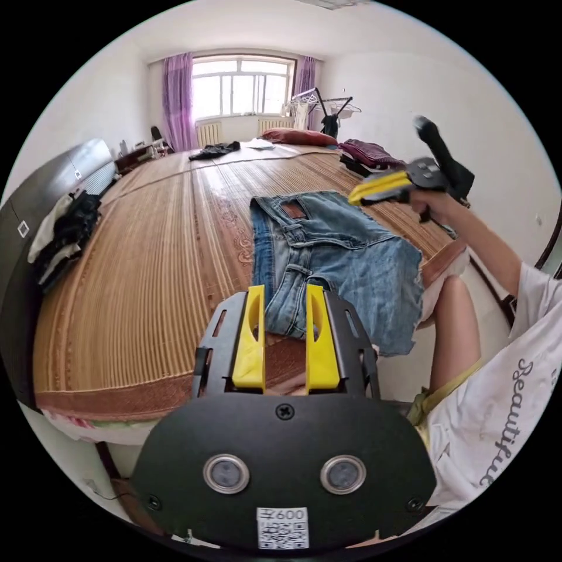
Input: I'd like the distance from the camera to the spot at pixel column 181, row 165. Answer in inches. Digits only.
Output: 38.3
Input: How far is the spot at pixel column 176, row 402 from where the picture was taken? Answer in inches. Digits only.
Output: 9.0
Input: Compared with the spot at pixel column 275, row 152, is the spot at pixel column 314, row 139 farther from the camera?
Output: Yes.
